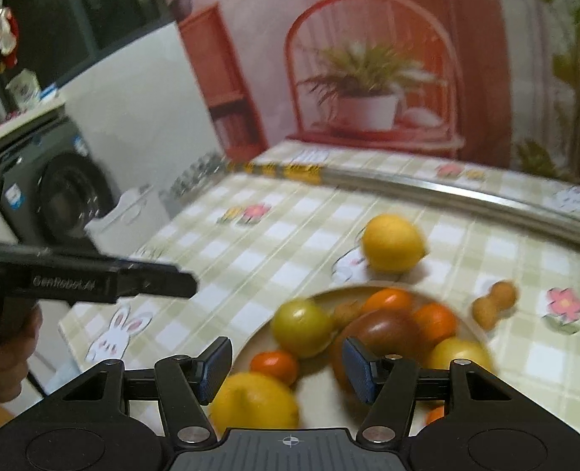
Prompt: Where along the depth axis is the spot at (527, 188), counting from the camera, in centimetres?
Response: Somewhere near 36.8cm.

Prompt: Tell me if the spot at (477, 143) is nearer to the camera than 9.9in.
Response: No.

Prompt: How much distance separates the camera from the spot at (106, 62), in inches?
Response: About 45.0in.

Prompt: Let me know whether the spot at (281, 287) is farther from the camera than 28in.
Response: No.

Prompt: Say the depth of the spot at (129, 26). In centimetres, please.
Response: Estimated at 121.3cm.

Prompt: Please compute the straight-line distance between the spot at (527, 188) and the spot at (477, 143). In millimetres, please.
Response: I get 282mm.

